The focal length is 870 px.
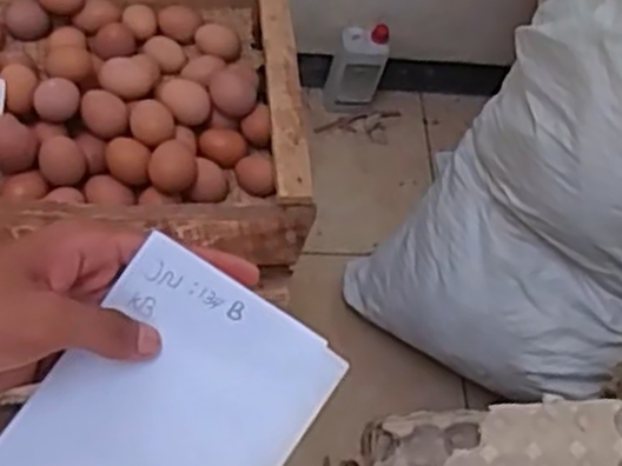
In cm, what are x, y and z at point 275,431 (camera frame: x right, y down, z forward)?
(-1.6, 9.0, 40.9)

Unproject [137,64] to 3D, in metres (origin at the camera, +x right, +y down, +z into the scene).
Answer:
(-0.181, -0.178, 0.915)

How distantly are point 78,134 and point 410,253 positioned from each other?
699mm

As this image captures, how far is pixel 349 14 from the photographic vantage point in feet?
5.311

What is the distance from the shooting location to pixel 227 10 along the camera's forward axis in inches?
39.47

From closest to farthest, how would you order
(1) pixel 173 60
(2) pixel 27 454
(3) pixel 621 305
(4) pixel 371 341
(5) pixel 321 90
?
(2) pixel 27 454 → (1) pixel 173 60 → (3) pixel 621 305 → (4) pixel 371 341 → (5) pixel 321 90

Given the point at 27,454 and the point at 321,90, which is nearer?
the point at 27,454

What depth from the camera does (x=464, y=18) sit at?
1644mm

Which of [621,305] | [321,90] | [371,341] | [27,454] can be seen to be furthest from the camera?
[321,90]

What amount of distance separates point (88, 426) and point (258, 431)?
0.251 ft

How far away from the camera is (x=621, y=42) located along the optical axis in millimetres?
990

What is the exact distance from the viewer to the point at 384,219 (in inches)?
64.99

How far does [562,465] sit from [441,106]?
3.411 feet

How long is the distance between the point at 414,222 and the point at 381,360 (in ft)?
0.799

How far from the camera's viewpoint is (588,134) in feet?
3.587

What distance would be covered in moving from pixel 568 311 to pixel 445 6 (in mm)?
646

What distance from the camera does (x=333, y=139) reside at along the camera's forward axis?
1.746m

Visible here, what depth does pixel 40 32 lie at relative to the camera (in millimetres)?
956

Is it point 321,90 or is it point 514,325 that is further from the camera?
point 321,90

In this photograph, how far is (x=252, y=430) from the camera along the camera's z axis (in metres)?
0.409

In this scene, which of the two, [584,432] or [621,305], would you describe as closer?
[584,432]

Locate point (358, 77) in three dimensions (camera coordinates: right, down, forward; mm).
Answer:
(96, -313, 1718)

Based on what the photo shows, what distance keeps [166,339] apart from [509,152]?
2.994 ft
